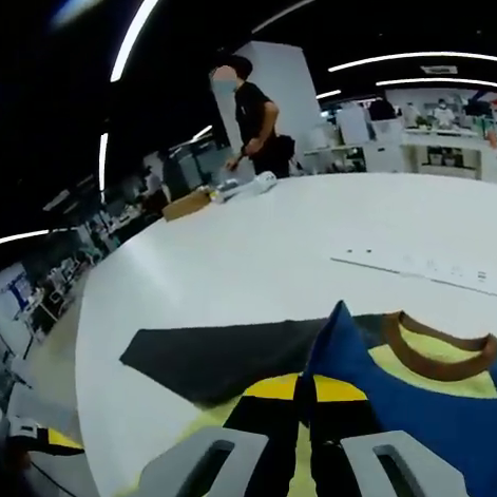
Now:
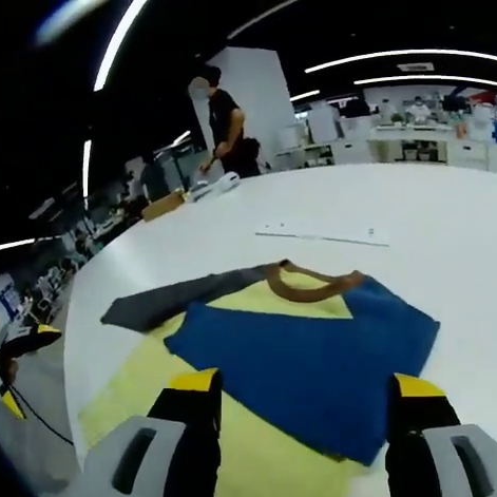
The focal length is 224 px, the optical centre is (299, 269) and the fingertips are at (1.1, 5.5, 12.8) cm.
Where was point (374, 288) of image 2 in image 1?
out of view
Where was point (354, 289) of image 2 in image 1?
[496, 361]
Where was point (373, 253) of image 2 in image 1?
[487, 304]
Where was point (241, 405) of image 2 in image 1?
out of view
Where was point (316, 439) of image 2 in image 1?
out of view
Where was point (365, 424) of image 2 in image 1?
out of view
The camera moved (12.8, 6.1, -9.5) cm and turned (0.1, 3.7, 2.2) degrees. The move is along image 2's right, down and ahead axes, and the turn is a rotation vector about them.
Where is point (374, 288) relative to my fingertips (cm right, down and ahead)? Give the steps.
Match in image 1: out of view, so can't triangulate
Depth by eye ≈ 24.6 cm
Right of the camera ≈ 8.6 cm
Down from the camera ≈ 2.2 cm
From the fingertips = (right, down, depth) - fingertips = (8.6, 2.2, 24.6) - (1.1, 5.5, 12.8) = (7.5, -3.3, 11.8) cm
If I closed now, would that point be between the fingertips? no
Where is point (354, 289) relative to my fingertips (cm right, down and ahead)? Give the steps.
Match in image 1: (496, 361)
Lens distortion: too large to triangulate
Depth by eye ≈ 25.2 cm
Right of the camera = (x - centre x) × depth / focal length = (354 - 299) × 25.2 / 224 = 6.2 cm
Down from the camera = (y - centre y) × depth / focal length = (289 - 269) × 25.2 / 224 = 2.2 cm
From the fingertips = (right, down, depth) - fingertips = (6.2, 2.2, 25.2) - (1.1, 5.5, 12.8) = (5.1, -3.3, 12.4) cm
If I closed now, would that point be between the fingertips? no
